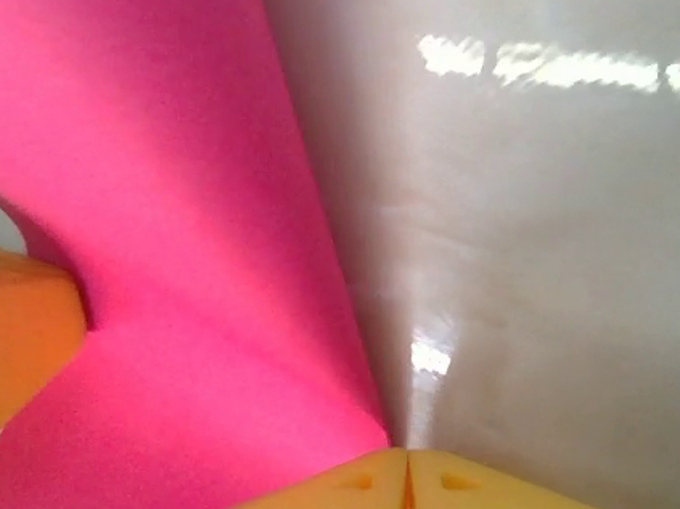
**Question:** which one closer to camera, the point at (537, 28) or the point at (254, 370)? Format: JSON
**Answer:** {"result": "point at (537, 28)"}

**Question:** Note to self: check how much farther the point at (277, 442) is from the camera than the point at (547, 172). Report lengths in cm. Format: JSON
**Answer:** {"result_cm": 3.7}

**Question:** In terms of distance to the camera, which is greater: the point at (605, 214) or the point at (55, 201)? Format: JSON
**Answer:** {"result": "point at (55, 201)"}

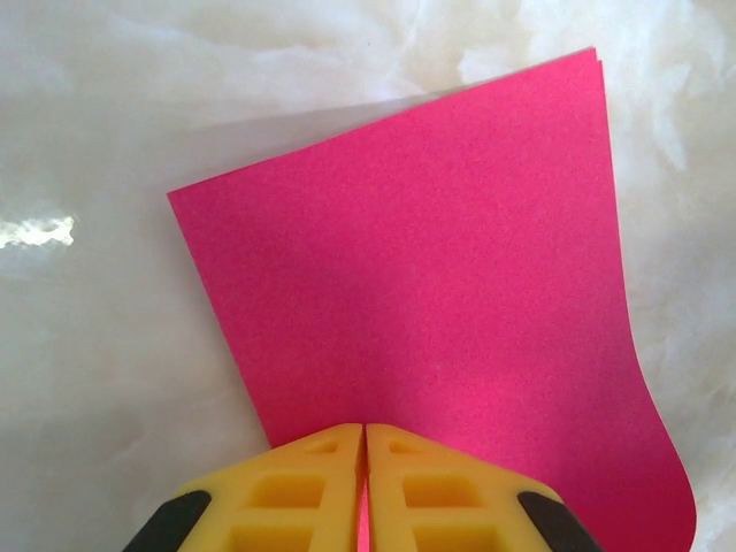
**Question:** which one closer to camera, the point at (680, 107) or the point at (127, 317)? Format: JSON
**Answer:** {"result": "point at (127, 317)"}

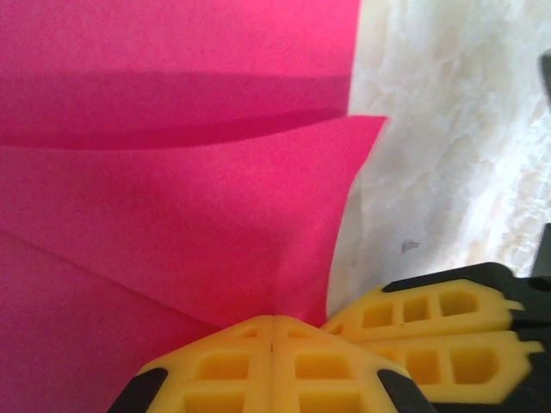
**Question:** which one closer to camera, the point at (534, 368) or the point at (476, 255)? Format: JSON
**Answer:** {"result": "point at (534, 368)"}

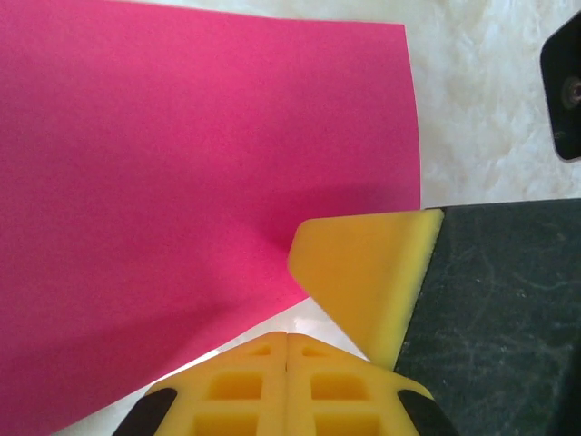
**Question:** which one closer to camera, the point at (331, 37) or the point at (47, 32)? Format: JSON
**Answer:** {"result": "point at (47, 32)"}

